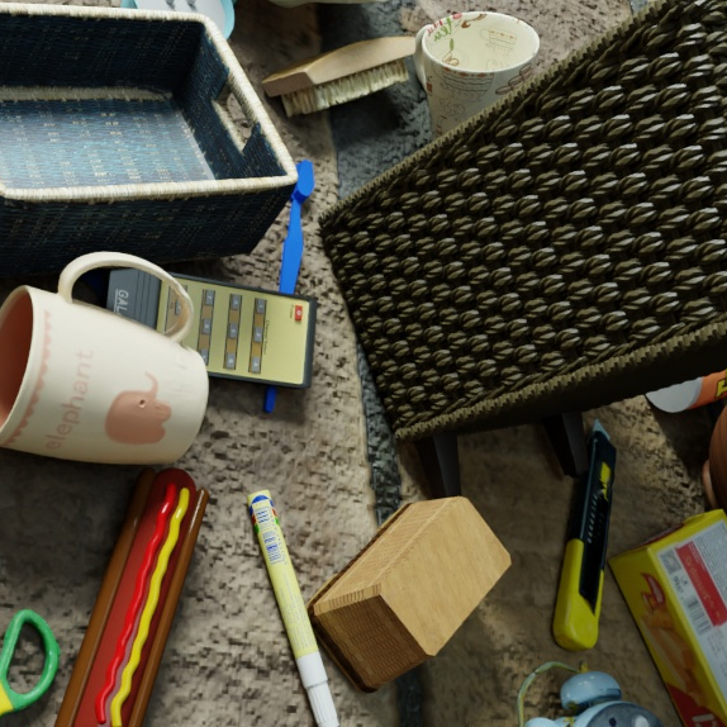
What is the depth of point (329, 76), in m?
0.81
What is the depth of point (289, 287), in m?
0.74
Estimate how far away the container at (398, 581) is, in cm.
66.8
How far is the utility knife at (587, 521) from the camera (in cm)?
78.7
